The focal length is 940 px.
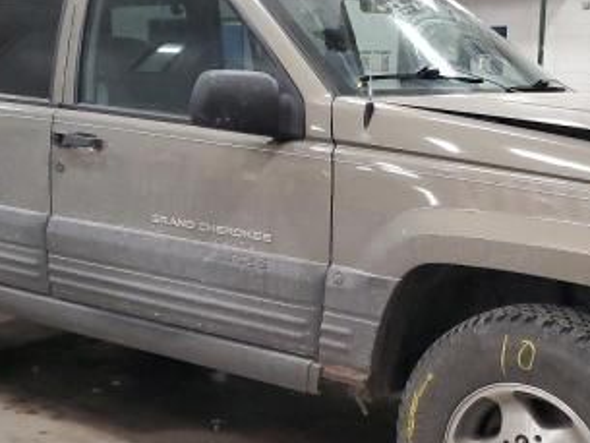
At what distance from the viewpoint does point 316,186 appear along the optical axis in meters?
2.83

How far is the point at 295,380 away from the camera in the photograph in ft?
9.59

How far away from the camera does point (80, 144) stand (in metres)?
3.42

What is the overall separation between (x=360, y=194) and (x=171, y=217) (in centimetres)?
76

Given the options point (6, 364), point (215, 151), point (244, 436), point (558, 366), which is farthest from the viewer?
point (6, 364)

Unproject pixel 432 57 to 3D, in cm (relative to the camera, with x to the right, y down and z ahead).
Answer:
(49, -58, 332)

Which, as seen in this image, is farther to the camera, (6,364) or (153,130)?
(6,364)

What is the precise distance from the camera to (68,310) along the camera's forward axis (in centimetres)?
357

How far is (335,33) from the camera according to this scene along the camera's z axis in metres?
3.09

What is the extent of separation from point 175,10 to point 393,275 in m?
1.30

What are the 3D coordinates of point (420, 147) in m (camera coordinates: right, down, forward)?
(0.35, -0.21, 2.62)

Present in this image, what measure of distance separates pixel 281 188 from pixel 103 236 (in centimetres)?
82

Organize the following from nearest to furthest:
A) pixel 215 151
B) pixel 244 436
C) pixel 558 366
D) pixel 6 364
pixel 558 366, pixel 215 151, pixel 244 436, pixel 6 364

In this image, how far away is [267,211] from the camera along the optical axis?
9.66 ft

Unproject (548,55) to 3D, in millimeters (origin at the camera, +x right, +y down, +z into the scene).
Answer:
(4748, -3116, 17345)

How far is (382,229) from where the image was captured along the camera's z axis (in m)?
2.69

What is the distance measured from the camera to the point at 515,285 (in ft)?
8.98

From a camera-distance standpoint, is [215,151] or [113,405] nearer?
[215,151]

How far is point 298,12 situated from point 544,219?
1.15m

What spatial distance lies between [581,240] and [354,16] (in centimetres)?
131

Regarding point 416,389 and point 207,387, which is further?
point 207,387

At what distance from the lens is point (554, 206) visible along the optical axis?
238 cm

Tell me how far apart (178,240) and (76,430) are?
3.72 feet
